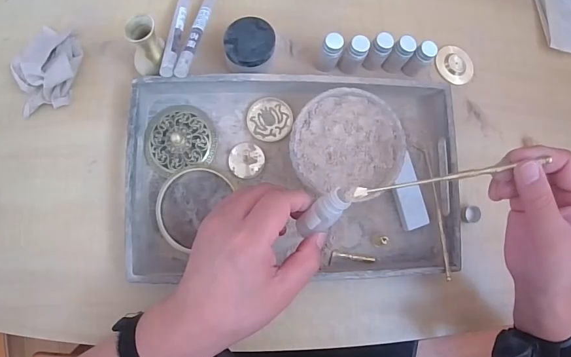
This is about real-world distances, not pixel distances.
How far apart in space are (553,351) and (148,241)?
0.37 meters

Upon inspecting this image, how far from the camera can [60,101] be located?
14.21 inches

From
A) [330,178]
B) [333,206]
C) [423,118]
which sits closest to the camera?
[333,206]

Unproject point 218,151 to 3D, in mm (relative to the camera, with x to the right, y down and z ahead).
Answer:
(-63, -25, 373)

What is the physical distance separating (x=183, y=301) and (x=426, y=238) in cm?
24.1

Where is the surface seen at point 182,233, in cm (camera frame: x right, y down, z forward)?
(-9.3, 4.9, 35.3)

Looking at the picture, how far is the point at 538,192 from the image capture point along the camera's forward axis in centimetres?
21.4

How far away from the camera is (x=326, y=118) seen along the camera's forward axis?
0.33m

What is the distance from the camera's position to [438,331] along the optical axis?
0.39 m

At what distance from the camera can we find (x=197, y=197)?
356 mm

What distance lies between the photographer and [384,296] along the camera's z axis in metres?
0.38

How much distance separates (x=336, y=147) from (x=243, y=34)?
5.36 inches

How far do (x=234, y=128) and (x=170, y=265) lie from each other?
14.0cm

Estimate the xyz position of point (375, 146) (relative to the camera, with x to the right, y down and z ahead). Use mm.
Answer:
(76, -28, 335)

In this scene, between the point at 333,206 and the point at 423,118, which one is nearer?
the point at 333,206

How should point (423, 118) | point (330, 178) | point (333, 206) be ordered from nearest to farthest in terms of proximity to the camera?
point (333, 206)
point (330, 178)
point (423, 118)

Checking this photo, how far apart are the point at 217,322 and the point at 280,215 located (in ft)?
0.28

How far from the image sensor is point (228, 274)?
0.26 metres

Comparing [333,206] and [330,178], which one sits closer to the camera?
[333,206]

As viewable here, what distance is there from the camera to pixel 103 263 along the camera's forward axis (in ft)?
1.17

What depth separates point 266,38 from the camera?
355mm

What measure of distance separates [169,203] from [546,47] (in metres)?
0.49
